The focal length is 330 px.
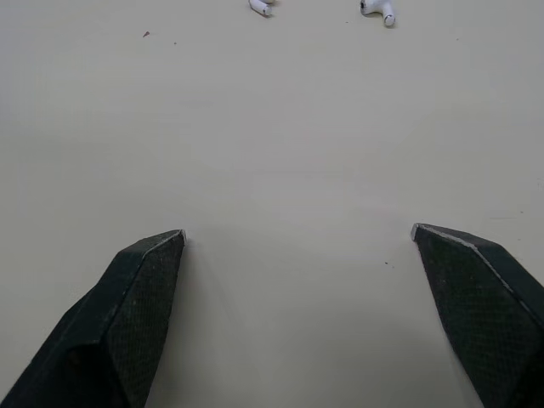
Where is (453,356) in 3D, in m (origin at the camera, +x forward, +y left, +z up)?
(0.084, -0.047, -0.039)

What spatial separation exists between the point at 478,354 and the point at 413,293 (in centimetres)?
2.4

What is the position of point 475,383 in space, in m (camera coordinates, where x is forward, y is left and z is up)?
(0.072, -0.045, -0.040)

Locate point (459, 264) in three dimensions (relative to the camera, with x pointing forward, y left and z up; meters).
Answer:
(0.077, -0.044, -0.014)

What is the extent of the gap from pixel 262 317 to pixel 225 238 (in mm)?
27

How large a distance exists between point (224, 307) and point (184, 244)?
25 mm

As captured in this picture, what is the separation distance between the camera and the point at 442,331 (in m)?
0.088

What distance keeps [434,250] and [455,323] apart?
19 millimetres

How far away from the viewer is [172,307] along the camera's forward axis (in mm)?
96

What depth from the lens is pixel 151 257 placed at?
0.077 meters

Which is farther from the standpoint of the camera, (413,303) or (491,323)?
(413,303)

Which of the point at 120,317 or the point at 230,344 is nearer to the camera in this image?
the point at 120,317

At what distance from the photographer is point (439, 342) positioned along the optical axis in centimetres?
8.6

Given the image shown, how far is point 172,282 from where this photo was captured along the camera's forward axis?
3.43 inches

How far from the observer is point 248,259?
0.101 metres

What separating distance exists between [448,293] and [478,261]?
0.049ft

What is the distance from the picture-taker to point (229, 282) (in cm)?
9.8

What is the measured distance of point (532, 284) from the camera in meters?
0.063

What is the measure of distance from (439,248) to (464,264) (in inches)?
0.44

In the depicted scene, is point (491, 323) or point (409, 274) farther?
point (409, 274)

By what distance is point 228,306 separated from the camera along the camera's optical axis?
0.312 ft
